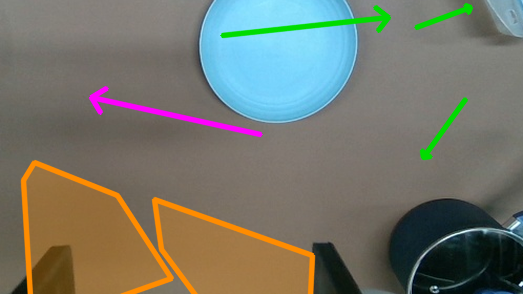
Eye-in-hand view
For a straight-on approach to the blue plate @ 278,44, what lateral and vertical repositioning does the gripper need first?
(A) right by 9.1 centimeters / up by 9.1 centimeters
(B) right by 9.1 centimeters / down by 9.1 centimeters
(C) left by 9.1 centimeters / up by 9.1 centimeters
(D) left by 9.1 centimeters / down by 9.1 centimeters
A
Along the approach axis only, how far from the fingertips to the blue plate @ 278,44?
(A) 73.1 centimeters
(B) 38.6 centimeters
B
